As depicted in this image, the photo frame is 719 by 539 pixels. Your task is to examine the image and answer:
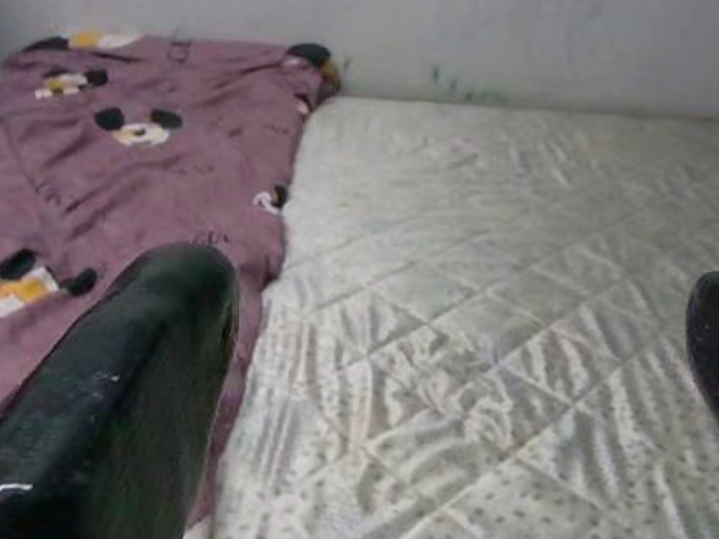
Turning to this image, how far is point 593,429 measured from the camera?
66.7 centimetres

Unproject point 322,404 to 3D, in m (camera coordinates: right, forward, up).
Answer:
(-0.034, 0.690, -0.128)

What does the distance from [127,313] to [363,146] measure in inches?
46.49

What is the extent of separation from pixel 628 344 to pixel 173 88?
920 mm

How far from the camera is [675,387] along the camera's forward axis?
28.47 inches

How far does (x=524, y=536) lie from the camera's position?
565 mm

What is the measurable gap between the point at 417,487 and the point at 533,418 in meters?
0.144

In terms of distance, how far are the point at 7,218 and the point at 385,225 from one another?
48.2 centimetres

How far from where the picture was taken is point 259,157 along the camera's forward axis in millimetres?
1124

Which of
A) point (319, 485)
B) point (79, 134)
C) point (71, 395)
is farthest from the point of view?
point (79, 134)

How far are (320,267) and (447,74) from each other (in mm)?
729

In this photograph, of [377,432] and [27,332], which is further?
[27,332]

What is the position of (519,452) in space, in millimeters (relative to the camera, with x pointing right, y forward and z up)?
(145, 642, -165)

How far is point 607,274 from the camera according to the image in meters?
0.906

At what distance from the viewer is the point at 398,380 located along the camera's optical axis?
72.3cm

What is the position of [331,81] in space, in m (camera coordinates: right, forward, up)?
(-0.056, 1.444, 0.381)

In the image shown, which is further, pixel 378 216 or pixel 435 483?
pixel 378 216

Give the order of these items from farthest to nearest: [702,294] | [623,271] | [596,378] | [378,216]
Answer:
[378,216]
[623,271]
[596,378]
[702,294]

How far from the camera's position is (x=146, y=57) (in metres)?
1.385

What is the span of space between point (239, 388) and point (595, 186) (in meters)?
0.719

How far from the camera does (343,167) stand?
45.69 inches

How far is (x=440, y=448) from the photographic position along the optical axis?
0.644m

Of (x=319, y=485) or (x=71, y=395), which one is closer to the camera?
(x=71, y=395)
